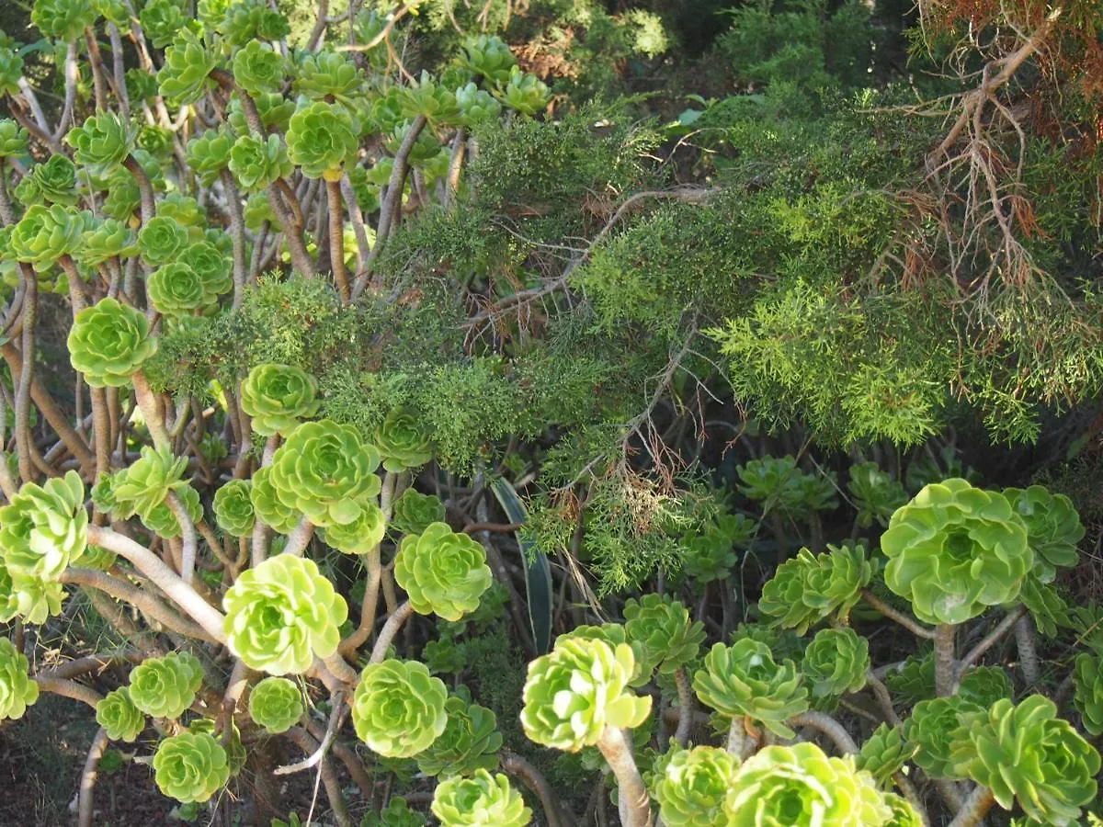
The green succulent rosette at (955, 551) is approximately 0.18 metres in width.
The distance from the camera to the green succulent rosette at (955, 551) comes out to 2.03 metres.
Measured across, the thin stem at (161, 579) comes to 0.03 metres.
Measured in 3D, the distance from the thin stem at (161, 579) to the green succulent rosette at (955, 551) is 1.12 metres.
